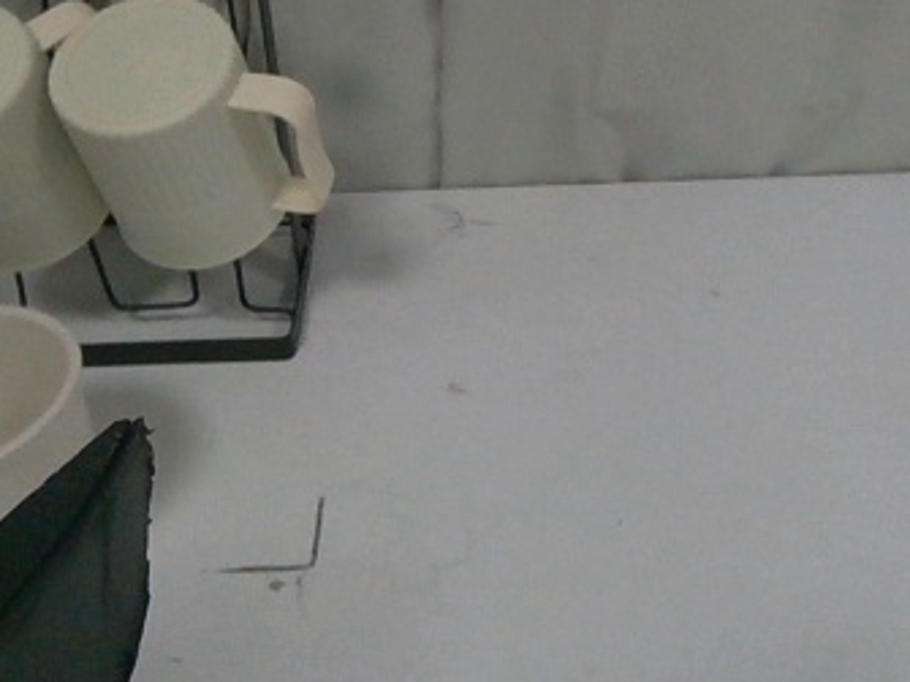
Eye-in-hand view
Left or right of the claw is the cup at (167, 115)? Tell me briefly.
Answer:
Should be left.
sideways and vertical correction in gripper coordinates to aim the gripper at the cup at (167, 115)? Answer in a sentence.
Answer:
Shift 12.1cm to the left and 11.4cm down.
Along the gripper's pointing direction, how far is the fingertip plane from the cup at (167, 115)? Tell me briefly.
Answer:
About 29.4cm.
